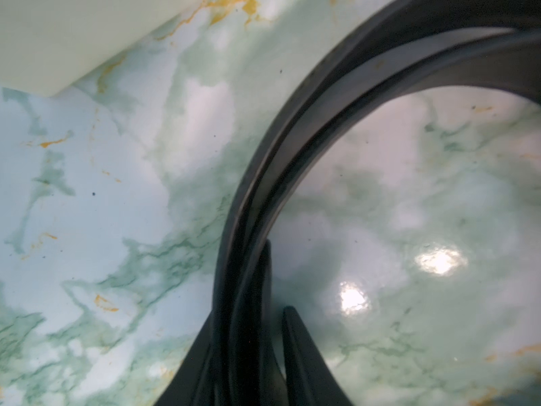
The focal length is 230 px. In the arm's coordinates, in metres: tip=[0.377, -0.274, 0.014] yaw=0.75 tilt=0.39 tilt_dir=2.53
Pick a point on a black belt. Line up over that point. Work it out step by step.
Black belt: at (228, 374)
Going straight down, the gripper lands at: (247, 315)
Offset right in the picture ~ -0.005 m
Offset up in the picture ~ -0.005 m
Picture right, in the arm's axes = (cos(yaw), sin(yaw)) = (cos(0.75), sin(0.75)) = (0.732, 0.682)
Picture up, in the arm's axes = (-sin(yaw), cos(yaw)) = (-0.682, 0.732)
Move = offset right * picture right + offset up * picture up = -0.005 * (0.732, 0.682) + (-0.005) * (-0.682, 0.732) = (0.000, -0.007) m
Target = tip + move = (0.377, -0.274) + (0.000, -0.007) = (0.377, -0.281) m
Length of the move = sqrt(0.000**2 + (-0.007)**2) = 0.007 m
Lined up before the move (within 0.02 m)? 0.007 < 0.02, so yes
